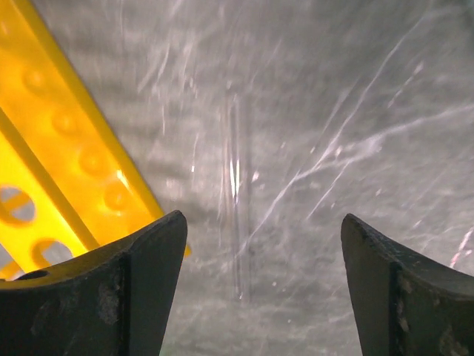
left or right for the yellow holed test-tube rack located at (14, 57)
left
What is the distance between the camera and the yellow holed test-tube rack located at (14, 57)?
20.6 centimetres
